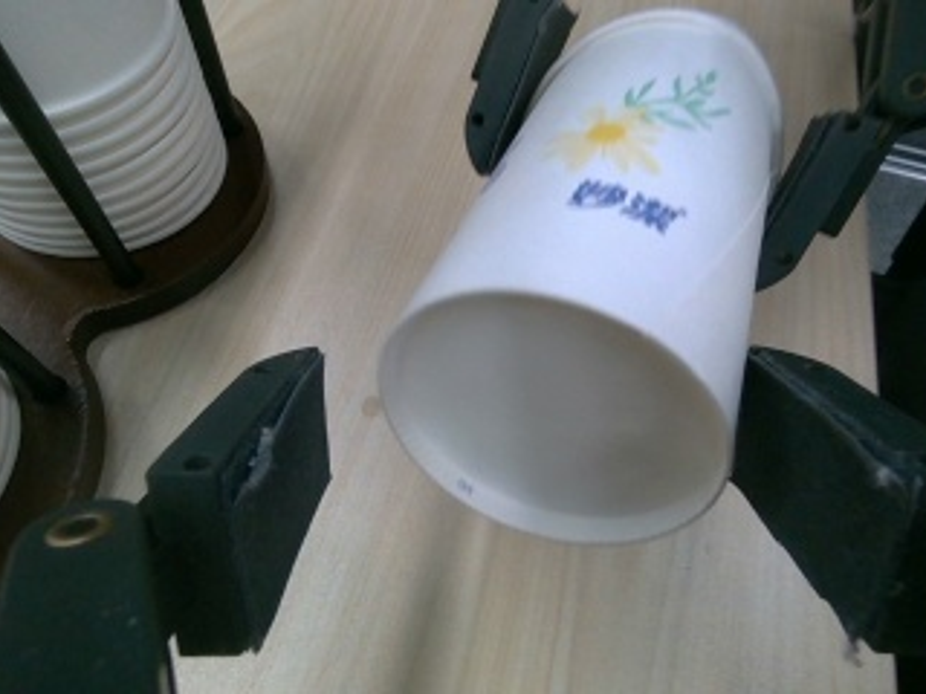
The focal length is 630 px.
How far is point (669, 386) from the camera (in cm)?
8.5
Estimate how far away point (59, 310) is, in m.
0.174
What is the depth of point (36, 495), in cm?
15.1
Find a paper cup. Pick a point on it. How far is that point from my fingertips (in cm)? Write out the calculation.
Where the fingertips would meet: at (525, 388), depth ≈ 11.4 cm
Paper cup: at (562, 365), depth ≈ 8.9 cm
Forward = object depth - fingertip depth = 8.9 - 11.4 = -2.5 cm
Right of the fingertips ≈ 0.3 cm
Down from the fingertips ≈ -0.5 cm
Total distance = √(forward² + right² + down²) = √((-2.5)² + 0.3² + (-0.5)²) = 2.6 cm
